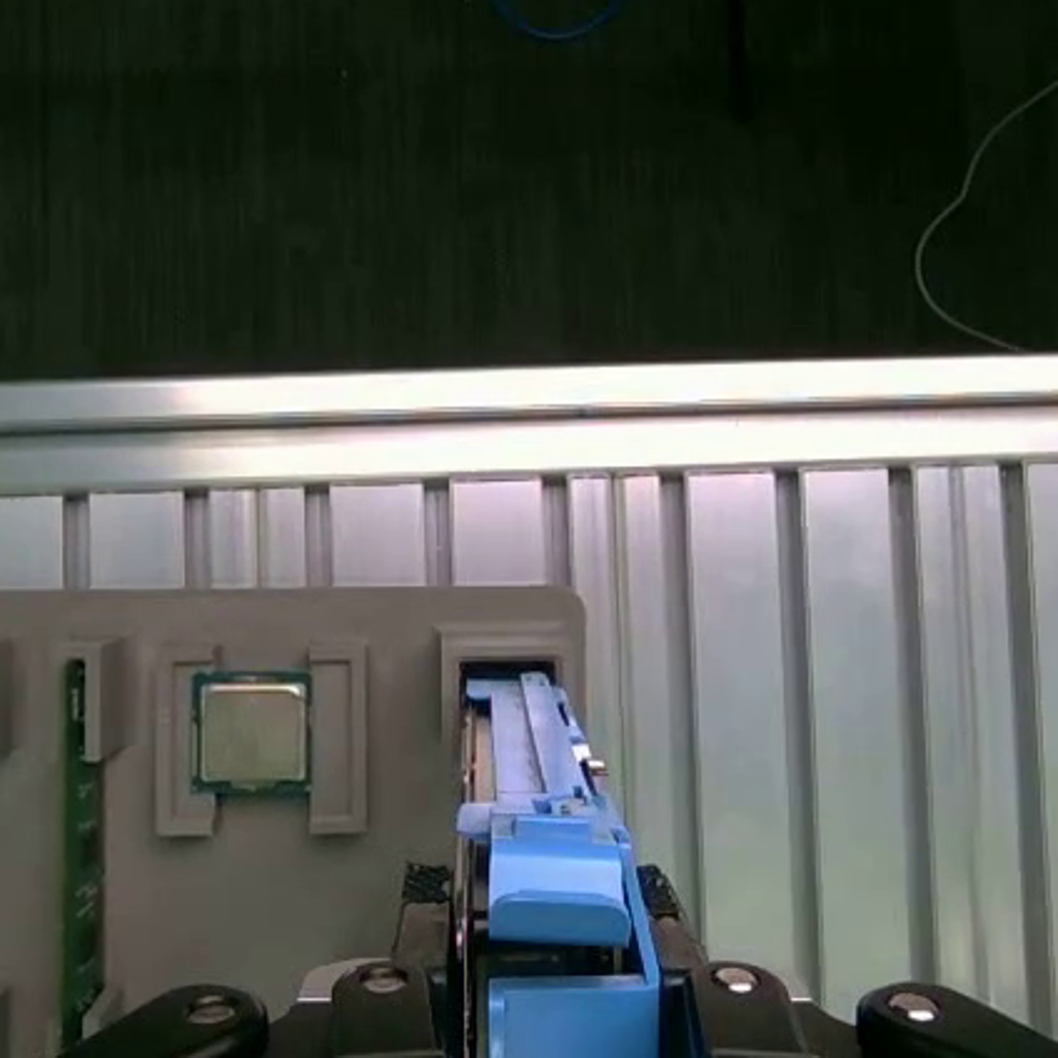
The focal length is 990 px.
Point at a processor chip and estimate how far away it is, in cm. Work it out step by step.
Position in the image: (253, 727)
Edge pixels: (250, 674), (250, 789)
Size in the image = 789 - 674 = 115 px
Actual size ~ 3.5 cm
Distance from the camera = focal length * actual size / size in the image = 990 * 3.5 / 115 = 30.1 cm
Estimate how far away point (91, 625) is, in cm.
31.4
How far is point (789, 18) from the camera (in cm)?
119.8
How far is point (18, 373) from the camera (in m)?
1.126
